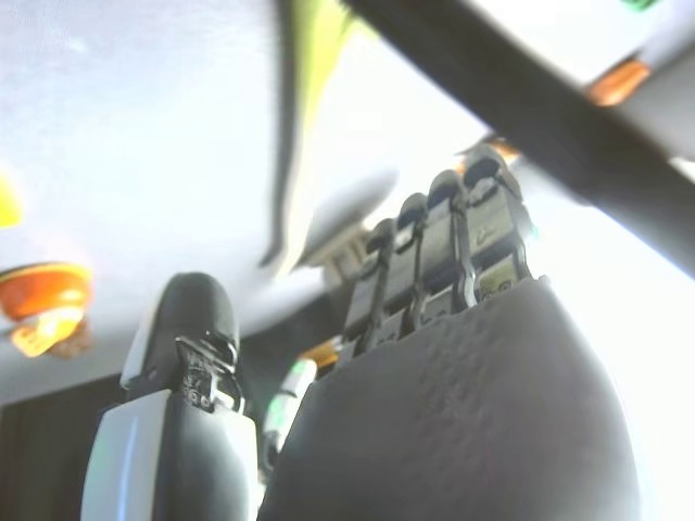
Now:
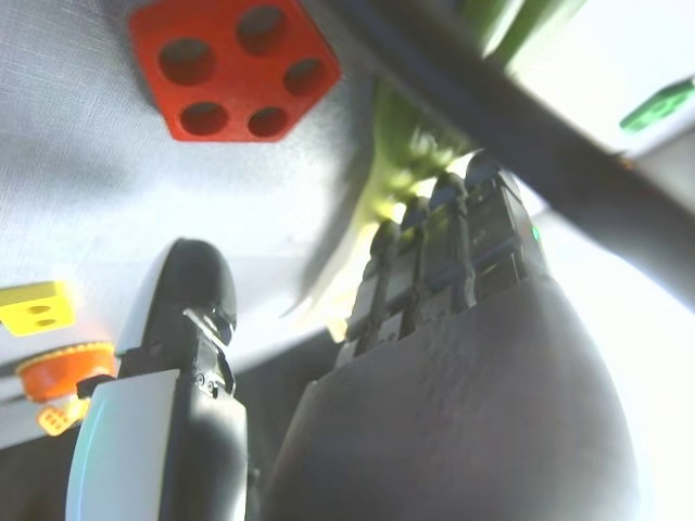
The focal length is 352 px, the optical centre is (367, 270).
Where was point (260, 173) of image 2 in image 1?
[155, 17]
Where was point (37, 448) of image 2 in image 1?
[63, 399]
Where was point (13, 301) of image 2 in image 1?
out of view
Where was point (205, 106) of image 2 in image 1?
out of view
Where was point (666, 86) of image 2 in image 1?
out of view
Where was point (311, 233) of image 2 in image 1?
[259, 129]
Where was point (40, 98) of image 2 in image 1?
out of view
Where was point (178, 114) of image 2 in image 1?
out of view
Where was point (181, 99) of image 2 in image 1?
out of view
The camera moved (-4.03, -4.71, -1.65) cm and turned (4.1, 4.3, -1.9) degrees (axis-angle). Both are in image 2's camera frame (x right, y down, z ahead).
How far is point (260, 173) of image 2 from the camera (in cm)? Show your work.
Same point in image 1: (155, 17)
Lens distortion: small
Without the rotation = (155, 17) rotated by (-4.1, -4.3, 1.9) degrees = (137, 35)
Disparity in y = 35 - 173 = -138 px
Pixels from centre = 35 - 270 = -235 px
Depth = (focal length × move down - pixels from centre × move ahead) / disparity = (352 × (-4.71) - (-235) × (-1.65)) / (-138) = (-1657.92 - 387.75) / (-138) = -2045.67 / (-138) = 14.8 cm
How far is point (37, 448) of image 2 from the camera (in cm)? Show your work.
Same point in image 1: (63, 399)
Lens distortion: too large to triangulate
Depth by eye ≈ 56.4 cm
